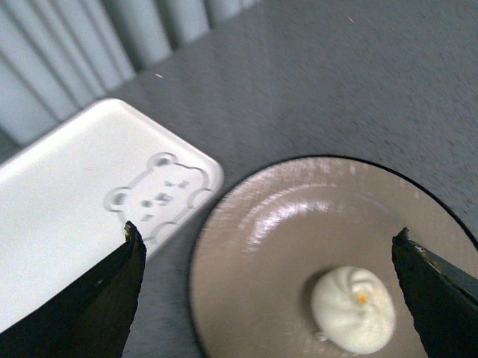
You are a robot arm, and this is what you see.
> To grab the plate at <308, 216>, do I steer left or right? Answer in JSON.
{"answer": "right"}
> How much does the wrist need to advance for the fingertips to be even with the plate at <308, 216>? (Unit: cm) Answer in JSON.
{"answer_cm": 15}
